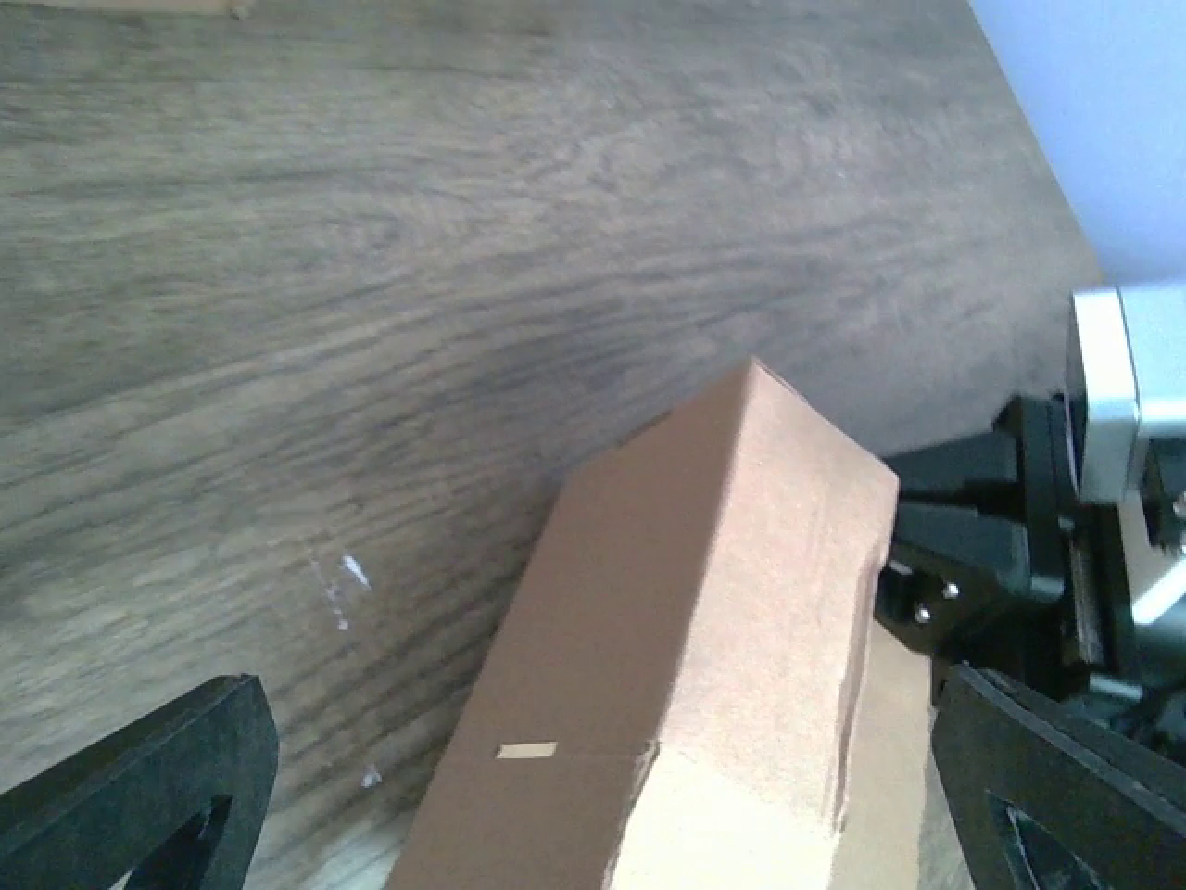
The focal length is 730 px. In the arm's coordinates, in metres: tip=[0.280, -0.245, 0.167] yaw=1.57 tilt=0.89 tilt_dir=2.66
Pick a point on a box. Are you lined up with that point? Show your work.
Box: at (653, 737)
Where the gripper would land if lowered straight down: (355, 707)
Offset right in the picture ~ 0.032 m
Offset up in the picture ~ -0.005 m
Picture right, in the arm's axes = (cos(yaw), sin(yaw)) = (cos(1.57), sin(1.57)) = (0.001, 1.000)
Picture up, in the arm's axes = (-sin(yaw), cos(yaw)) = (-1.000, 0.001)
Move = offset right * picture right + offset up * picture up = 0.032 * (0.001, 1.000) + (-0.005) * (-1.000, 0.001) = (0.005, 0.032) m
Target = tip + move = (0.280, -0.245) + (0.005, 0.032) = (0.285, -0.213) m
Length of the move = sqrt(0.005**2 + 0.032**2) = 0.032 m
Lined up (within 0.02 m)? 0.032 >= 0.02, so no
